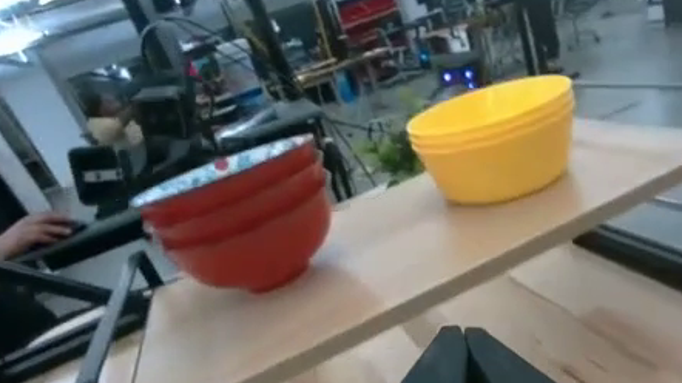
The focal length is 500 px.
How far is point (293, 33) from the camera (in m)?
3.610
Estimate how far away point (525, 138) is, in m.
0.315
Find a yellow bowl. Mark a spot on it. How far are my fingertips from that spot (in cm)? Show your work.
Where the fingertips would meet: pixel (460, 341), depth ≈ 10.9 cm
Yellow bowl: pixel (492, 172), depth ≈ 32.8 cm
Forward = object depth − fingertip depth = 32.8 − 10.9 = 21.9 cm
Right of the fingertips ≈ 4.2 cm
Down from the fingertips ≈ -7.4 cm
Straight-line distance = √(forward² + right² + down²) = √(21.9² + 4.2² + (-7.4)²) = 23.5 cm
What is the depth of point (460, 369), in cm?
8.2
